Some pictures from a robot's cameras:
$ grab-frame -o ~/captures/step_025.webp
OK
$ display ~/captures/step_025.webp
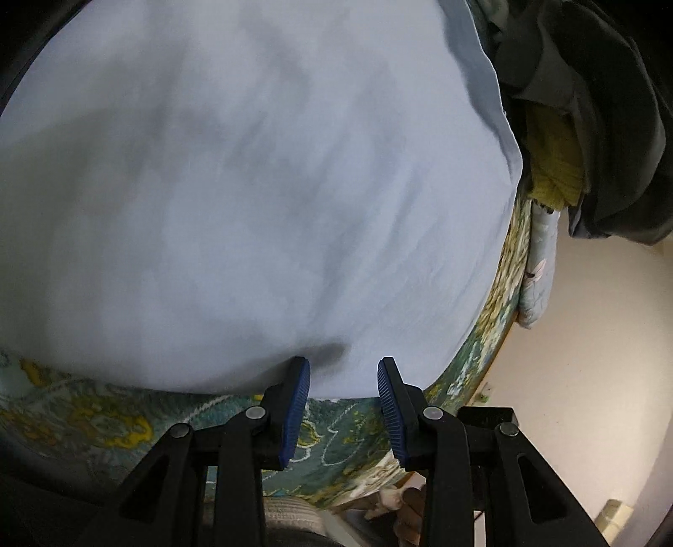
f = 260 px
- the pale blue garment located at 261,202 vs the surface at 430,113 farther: the surface at 430,113
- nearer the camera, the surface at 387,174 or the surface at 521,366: the surface at 387,174
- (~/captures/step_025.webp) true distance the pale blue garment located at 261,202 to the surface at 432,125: 109 mm
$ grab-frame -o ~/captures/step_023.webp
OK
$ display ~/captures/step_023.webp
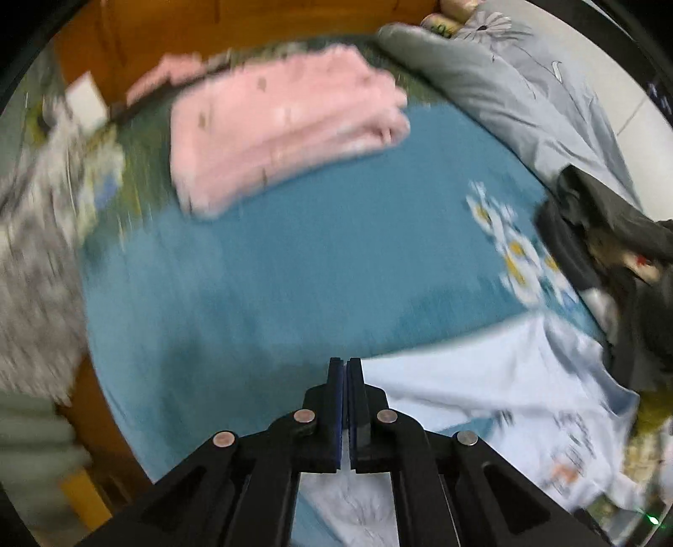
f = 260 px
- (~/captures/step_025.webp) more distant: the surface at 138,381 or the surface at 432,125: the surface at 432,125
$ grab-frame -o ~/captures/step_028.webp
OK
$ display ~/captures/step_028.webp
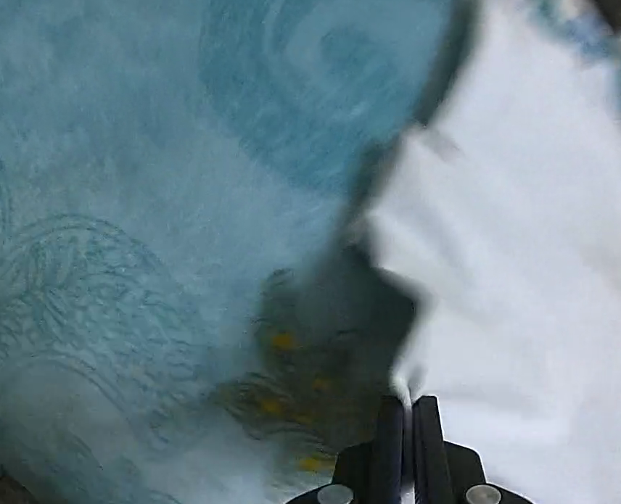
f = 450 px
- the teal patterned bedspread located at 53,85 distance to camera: 164 mm
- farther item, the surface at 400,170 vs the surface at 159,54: the surface at 400,170
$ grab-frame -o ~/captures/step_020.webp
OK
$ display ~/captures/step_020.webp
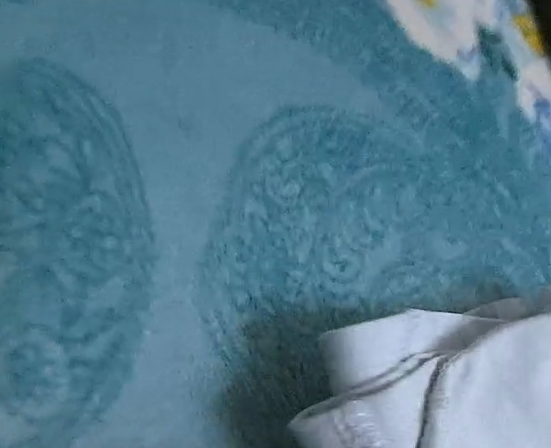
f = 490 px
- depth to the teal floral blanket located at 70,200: 105 mm
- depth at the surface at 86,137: 110 mm
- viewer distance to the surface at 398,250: 154 mm
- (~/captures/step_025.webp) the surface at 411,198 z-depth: 130 mm
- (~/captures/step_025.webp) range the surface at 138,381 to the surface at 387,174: 144 mm
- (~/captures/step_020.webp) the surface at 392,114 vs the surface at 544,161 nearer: the surface at 392,114
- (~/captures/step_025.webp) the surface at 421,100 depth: 105 mm
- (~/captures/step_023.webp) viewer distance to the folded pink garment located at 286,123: 245 mm
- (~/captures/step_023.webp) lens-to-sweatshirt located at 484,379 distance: 205 mm
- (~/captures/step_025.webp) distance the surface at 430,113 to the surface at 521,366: 1866 mm
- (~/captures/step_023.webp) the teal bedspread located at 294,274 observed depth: 243 mm
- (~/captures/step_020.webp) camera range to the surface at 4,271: 94 mm
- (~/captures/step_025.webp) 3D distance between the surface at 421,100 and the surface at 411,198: 59 mm
